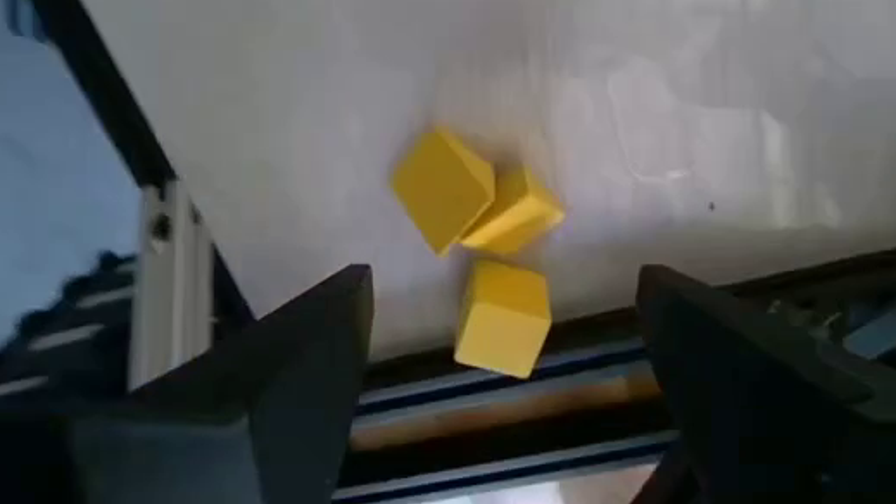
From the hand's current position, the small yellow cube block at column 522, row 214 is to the right.
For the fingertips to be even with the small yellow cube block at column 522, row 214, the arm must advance 9.7 cm.
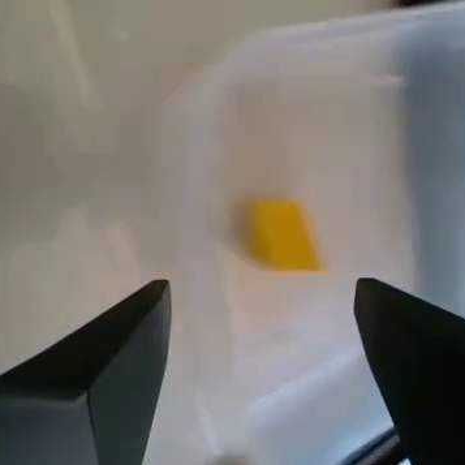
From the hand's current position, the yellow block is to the right.
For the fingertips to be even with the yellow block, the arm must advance 11.5 cm.
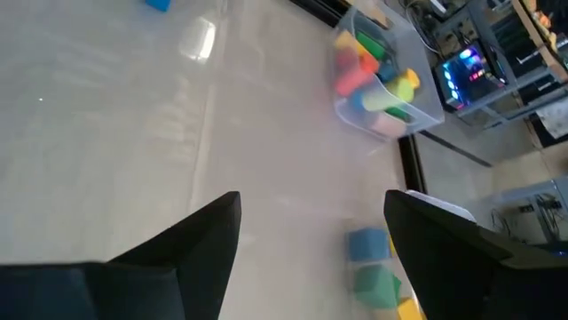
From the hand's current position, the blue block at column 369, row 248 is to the right.
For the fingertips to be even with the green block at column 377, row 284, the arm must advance 12.3 cm.
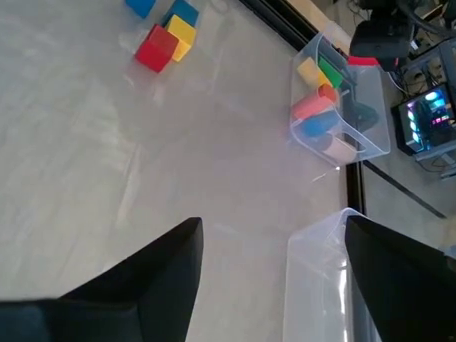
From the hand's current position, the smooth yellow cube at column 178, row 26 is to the left.
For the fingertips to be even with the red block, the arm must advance 25.4 cm.
